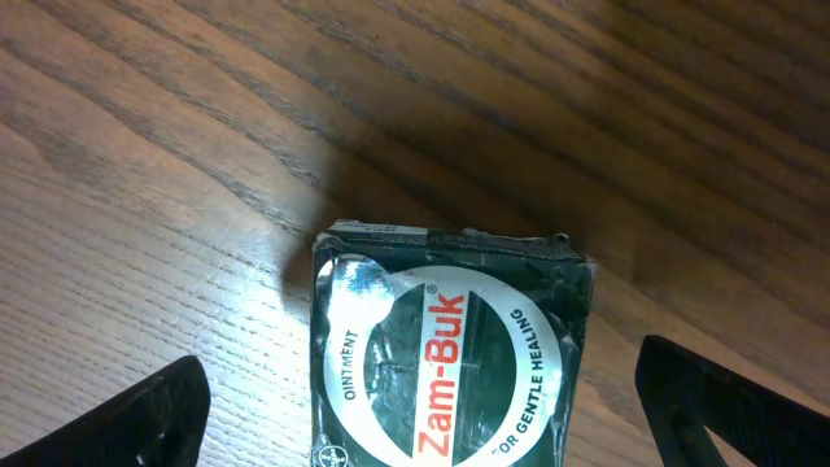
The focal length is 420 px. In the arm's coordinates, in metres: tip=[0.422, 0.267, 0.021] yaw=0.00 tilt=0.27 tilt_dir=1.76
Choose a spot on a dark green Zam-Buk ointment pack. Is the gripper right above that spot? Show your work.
Dark green Zam-Buk ointment pack: at (448, 350)
Going straight down, the gripper lands at: (410, 385)
Error right in the image ≈ 0.008 m
Error up in the image ≈ 0.009 m
Image right, in the arm's axes = (cos(yaw), sin(yaw)) = (cos(0.00), sin(0.00)) = (1.000, 0.000)
Image up, in the arm's axes = (-sin(yaw), cos(yaw)) = (0.000, 1.000)
Move = error right * image right + error up * image up = 0.008 * (1.000, 0.000) + 0.009 * (0.000, 1.000) = (0.008, 0.009) m
Target = tip + move = (0.422, 0.267) + (0.008, 0.009) = (0.430, 0.276) m
Distance to move = sqrt(0.008^2 + 0.009^2) = 0.012 m
Lined up (within 0.02 m)? 0.012 < 0.02, so yes
